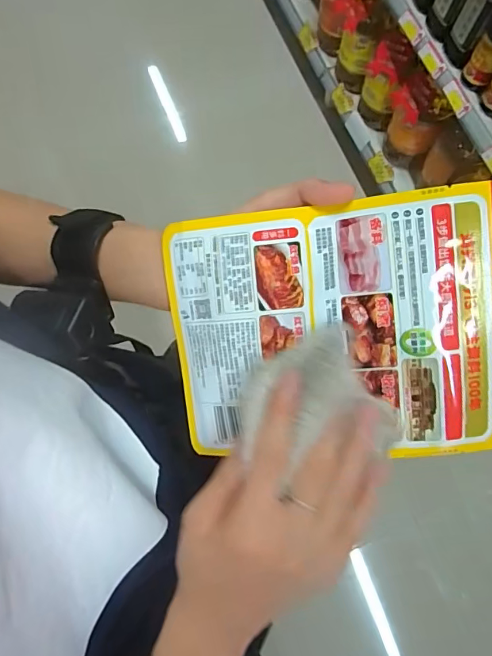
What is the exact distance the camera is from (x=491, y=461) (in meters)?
1.80

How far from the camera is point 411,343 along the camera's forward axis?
0.25m

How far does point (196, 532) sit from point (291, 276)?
0.491 feet

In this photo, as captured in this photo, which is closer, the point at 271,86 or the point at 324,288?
the point at 324,288

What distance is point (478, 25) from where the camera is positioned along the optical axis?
96.2 cm

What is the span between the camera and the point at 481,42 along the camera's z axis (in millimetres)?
971

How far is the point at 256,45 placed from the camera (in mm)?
2291

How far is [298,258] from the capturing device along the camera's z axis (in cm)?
26.2

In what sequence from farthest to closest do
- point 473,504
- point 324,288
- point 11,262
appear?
point 473,504
point 11,262
point 324,288

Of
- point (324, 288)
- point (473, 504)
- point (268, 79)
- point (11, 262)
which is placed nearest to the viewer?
point (324, 288)

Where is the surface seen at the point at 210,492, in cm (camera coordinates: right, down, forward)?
(-1.9, 9.0, 25.3)

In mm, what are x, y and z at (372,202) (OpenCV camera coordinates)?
(70, -69, 249)

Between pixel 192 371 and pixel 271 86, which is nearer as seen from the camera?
pixel 192 371

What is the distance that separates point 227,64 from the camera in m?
2.42

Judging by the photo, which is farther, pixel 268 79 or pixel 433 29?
pixel 268 79

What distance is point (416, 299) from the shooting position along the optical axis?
0.24m

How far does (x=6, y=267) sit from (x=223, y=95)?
2504 mm

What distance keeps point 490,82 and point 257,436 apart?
3.637 feet

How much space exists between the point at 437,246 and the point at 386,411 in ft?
0.31

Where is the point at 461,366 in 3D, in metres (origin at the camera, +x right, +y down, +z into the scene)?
(0.119, 0.021, 0.245)

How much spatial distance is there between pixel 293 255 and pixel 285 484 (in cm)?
12.5

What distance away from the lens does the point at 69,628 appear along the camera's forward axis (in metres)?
0.25

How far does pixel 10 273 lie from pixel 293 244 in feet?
0.69
